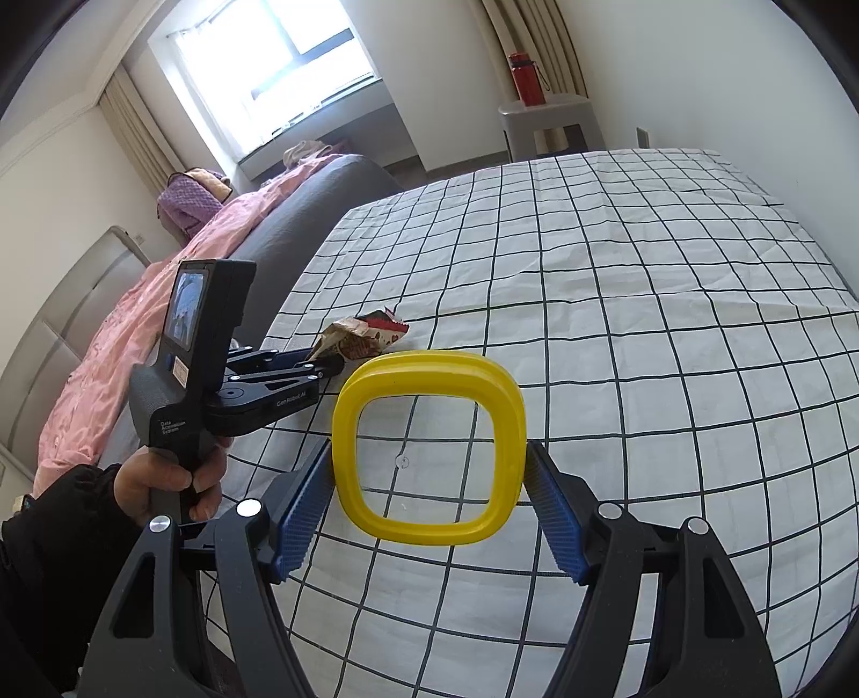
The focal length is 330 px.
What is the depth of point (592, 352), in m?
0.21
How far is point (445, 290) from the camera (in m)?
0.31
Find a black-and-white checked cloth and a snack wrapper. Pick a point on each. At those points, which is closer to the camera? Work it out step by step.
Black-and-white checked cloth: at (675, 333), depth ≈ 18.6 cm
Snack wrapper: at (365, 335), depth ≈ 26.5 cm
Comparison: 18.6 < 26.5
Closer to the camera: black-and-white checked cloth
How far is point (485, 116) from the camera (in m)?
1.49
